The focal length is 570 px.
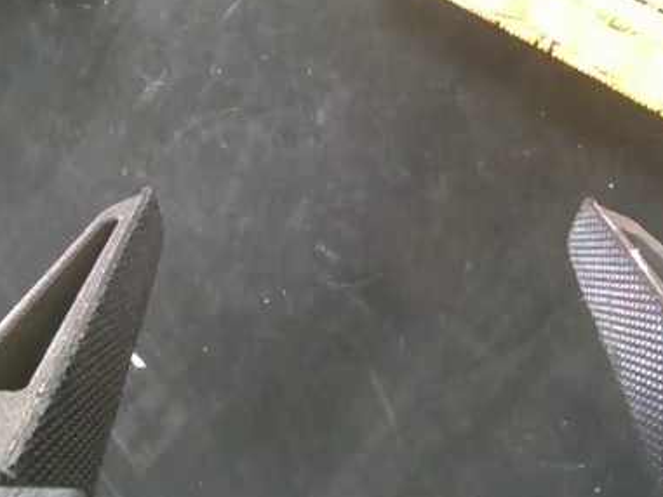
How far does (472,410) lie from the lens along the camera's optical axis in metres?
0.262

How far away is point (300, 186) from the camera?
0.311m

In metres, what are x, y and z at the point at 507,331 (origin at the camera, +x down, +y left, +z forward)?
(0.038, -0.081, 0.261)

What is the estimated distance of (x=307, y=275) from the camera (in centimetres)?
30.2

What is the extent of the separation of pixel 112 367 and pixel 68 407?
1.8cm

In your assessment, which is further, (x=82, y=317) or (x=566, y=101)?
(x=566, y=101)

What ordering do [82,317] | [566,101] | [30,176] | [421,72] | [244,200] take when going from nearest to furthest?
1. [82,317]
2. [566,101]
3. [421,72]
4. [244,200]
5. [30,176]

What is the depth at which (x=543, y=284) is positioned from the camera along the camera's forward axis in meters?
0.258

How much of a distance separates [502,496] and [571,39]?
0.670 feet

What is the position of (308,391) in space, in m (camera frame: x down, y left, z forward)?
(0.074, 0.012, 0.293)

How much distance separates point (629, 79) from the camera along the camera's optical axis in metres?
0.241

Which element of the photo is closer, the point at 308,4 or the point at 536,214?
the point at 536,214

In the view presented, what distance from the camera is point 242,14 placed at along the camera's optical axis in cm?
34.1

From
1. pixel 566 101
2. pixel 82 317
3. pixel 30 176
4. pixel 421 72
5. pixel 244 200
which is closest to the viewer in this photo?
pixel 82 317

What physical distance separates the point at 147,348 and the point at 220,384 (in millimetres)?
55

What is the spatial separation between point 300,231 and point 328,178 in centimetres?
3.3

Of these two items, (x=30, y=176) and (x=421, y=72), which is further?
(x=30, y=176)

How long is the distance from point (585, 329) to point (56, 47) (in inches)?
15.11

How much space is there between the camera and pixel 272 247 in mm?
312

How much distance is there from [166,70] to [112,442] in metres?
0.232

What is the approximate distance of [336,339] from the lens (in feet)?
0.956

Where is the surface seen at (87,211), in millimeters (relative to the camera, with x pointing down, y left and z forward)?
(-24, 159, 365)

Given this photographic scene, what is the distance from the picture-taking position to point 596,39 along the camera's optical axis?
0.752ft
